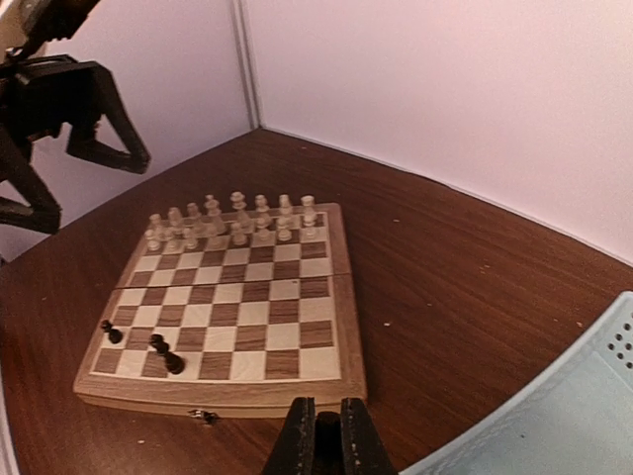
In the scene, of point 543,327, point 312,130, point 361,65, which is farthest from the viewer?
point 312,130

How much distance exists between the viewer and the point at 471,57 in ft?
1.37

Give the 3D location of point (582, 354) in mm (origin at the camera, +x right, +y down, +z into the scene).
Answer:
(226, 103, 216)

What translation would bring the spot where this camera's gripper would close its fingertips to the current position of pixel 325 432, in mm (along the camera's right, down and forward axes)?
(0, -5, -18)

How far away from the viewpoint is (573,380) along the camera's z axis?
238 mm

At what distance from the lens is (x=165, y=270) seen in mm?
381

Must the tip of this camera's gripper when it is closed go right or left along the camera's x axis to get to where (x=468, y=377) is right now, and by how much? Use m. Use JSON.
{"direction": "right", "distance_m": 0.133}

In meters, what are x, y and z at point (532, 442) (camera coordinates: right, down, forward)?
(0.177, 0.174, 0.204)

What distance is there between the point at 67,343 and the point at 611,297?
26.92 inches

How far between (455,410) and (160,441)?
0.26m

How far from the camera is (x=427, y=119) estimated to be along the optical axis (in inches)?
20.79

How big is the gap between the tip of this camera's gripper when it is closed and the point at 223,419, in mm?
216

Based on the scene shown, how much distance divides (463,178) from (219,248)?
40.8cm

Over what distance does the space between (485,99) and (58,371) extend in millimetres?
683

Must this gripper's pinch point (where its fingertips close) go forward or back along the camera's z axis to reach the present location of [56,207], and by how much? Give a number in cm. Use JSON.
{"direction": "forward", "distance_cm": 2.8}

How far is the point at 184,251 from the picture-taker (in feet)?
1.33

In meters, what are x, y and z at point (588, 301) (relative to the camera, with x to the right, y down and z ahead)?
(0.323, 0.080, 0.311)

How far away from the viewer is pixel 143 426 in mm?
248

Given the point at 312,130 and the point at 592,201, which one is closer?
the point at 592,201

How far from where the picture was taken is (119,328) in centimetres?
31.1

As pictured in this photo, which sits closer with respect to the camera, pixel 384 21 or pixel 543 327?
pixel 543 327

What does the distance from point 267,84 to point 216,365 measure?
0.70m

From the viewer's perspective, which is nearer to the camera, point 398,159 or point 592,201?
point 592,201

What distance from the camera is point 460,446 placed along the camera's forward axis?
16.1 cm

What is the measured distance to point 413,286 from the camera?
36.6cm

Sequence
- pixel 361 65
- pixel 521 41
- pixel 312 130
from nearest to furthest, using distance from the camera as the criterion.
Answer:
pixel 521 41 → pixel 361 65 → pixel 312 130

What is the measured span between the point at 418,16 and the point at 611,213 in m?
0.42
